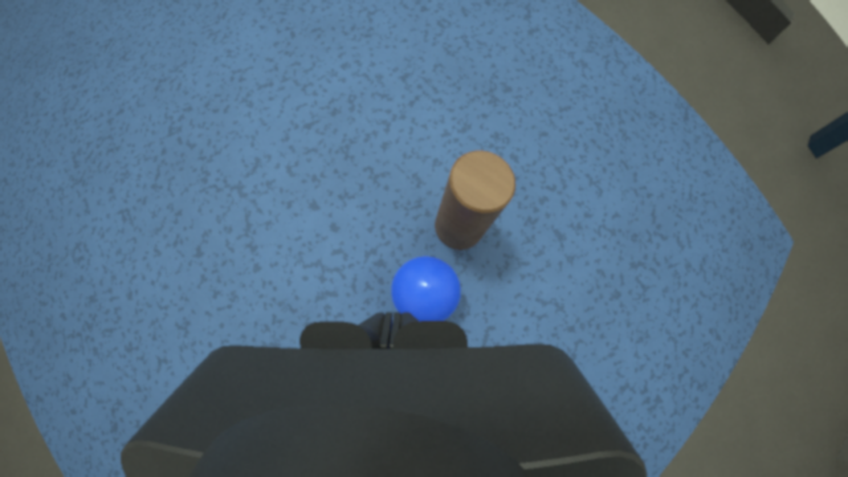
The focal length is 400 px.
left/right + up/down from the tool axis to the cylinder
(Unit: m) 0.03 to the right, 0.04 up
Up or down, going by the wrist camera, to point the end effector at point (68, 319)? down
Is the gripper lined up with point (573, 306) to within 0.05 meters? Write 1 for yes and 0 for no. 0
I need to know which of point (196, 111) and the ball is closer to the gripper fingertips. ball
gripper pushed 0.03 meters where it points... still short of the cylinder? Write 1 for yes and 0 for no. 1
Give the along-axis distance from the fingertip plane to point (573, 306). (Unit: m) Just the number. 0.10
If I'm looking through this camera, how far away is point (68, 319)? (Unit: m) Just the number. 0.22
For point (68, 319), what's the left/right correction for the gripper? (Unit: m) 0.26 to the left
